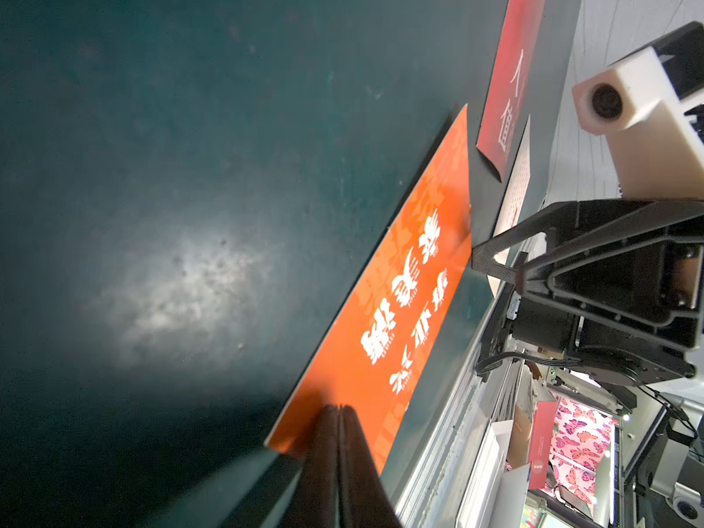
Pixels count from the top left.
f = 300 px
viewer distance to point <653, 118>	155 mm.
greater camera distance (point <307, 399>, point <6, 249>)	Point <307, 399>.
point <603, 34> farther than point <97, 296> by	401 mm.
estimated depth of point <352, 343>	105 mm.
